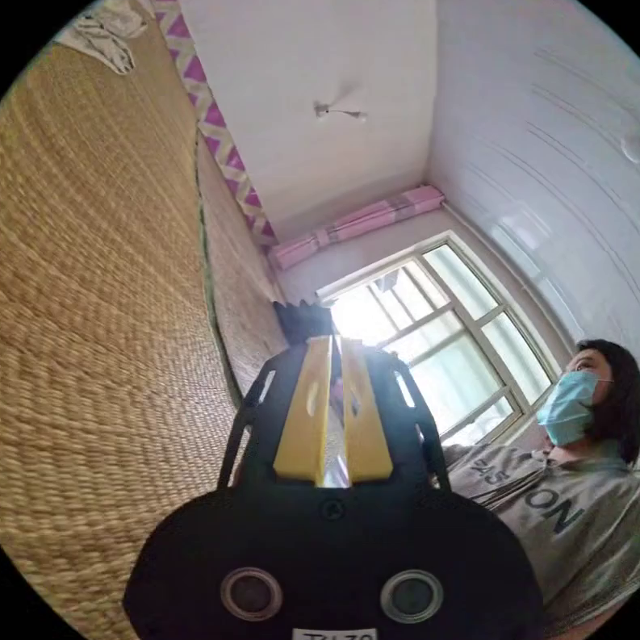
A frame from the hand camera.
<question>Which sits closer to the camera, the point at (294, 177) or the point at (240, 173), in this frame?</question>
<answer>point at (240, 173)</answer>
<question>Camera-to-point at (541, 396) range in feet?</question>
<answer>6.0</answer>
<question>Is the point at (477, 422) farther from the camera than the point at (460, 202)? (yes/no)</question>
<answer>No</answer>
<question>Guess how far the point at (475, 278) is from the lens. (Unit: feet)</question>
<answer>8.9</answer>
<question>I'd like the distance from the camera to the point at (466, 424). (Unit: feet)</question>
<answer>6.6</answer>
